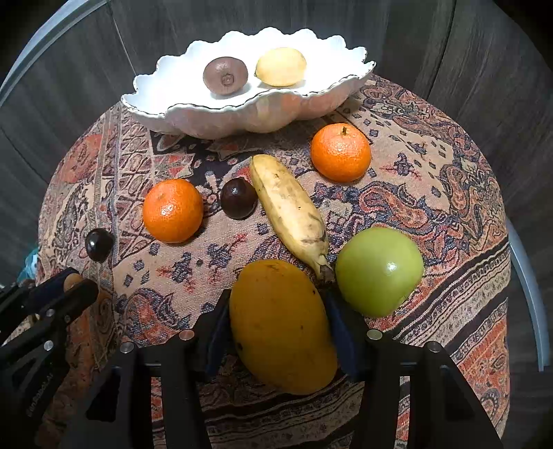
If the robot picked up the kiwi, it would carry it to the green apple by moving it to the right in the frame.
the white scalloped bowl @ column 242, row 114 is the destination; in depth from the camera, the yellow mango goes farther
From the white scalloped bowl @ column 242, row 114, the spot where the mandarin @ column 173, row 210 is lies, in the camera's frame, 4.2 cm left, 6.7 cm down and 0.4 cm back.
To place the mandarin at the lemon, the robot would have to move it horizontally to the right in the image.
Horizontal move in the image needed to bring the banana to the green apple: right.
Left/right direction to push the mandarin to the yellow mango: right.
